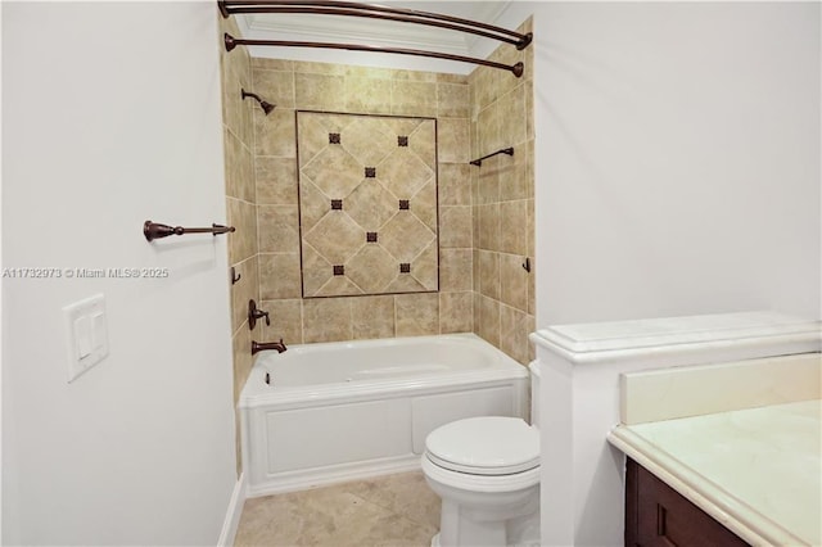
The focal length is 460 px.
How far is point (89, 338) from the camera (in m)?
0.830
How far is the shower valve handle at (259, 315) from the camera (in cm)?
271.9
